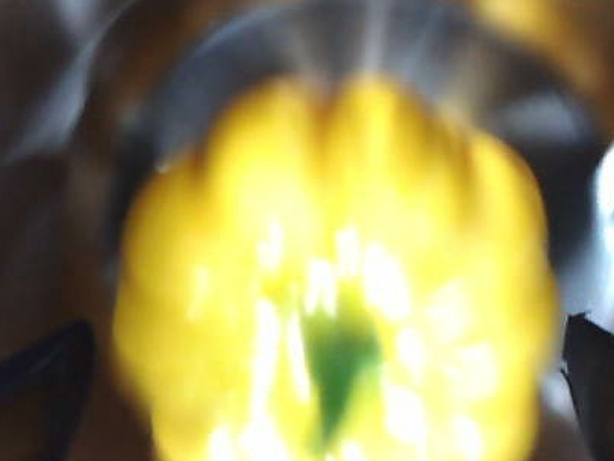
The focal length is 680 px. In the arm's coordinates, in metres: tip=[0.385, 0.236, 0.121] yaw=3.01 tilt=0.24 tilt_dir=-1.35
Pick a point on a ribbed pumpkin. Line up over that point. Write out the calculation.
Ribbed pumpkin: pixel (332, 378)
Spot straight below the gripper: (334, 341)
Offset right in the image ≈ 0.002 m
Offset up in the image ≈ 0.003 m
Image right, in the arm's axes = (cos(yaw), sin(yaw)) = (cos(3.01), sin(3.01)) = (-0.991, 0.131)
Image up, in the arm's axes = (-sin(yaw), cos(yaw)) = (-0.131, -0.991)
Move = offset right × image right + offset up × image up = 0.002 × (-0.991, 0.131) + 0.003 × (-0.131, -0.991) = (-0.002, -0.003) m
New position = tip + move = (0.385, 0.236) + (-0.002, -0.003) = (0.383, 0.233) m
Length of the move = √((-0.002)² + (-0.003)²) = 0.004 m
Lined up to begin with (within 0.02 m)? 0.004 < 0.02, so yes
